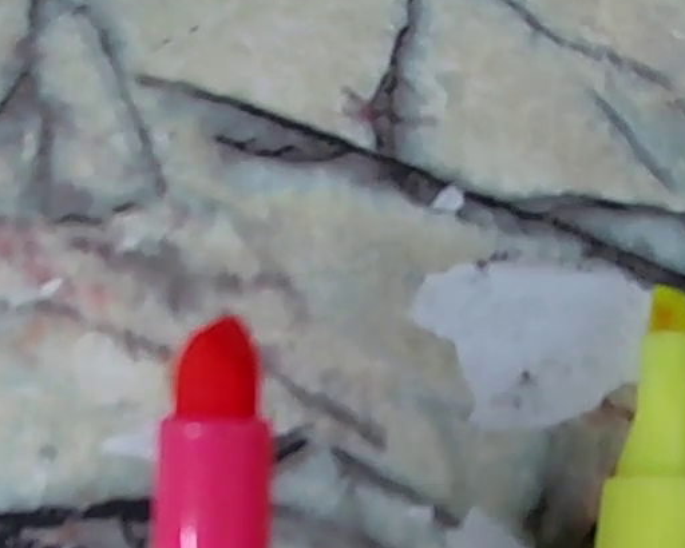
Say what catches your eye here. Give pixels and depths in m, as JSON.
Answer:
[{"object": "pink marker", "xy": [206, 519], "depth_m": 0.057}]

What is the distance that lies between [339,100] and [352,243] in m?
0.024

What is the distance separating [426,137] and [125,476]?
66 millimetres

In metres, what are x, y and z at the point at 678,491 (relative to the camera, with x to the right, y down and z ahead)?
(0.043, 0.026, 0.105)

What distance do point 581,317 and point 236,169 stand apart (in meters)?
0.055

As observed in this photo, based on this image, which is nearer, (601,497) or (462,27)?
(601,497)

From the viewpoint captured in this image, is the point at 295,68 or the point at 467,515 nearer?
the point at 467,515

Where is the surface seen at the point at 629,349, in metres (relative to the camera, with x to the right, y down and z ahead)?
(0.041, 0.010, 0.123)

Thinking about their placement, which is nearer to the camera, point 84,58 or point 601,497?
point 601,497

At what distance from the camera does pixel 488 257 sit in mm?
128

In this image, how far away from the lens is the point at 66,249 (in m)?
0.132

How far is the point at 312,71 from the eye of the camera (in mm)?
139

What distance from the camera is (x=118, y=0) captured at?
14.6 cm

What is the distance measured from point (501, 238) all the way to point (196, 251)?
0.044m

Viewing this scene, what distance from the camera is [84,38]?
14.4cm

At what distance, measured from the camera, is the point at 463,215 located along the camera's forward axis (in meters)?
0.131

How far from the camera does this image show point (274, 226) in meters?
0.131

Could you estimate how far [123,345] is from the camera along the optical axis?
0.417 feet
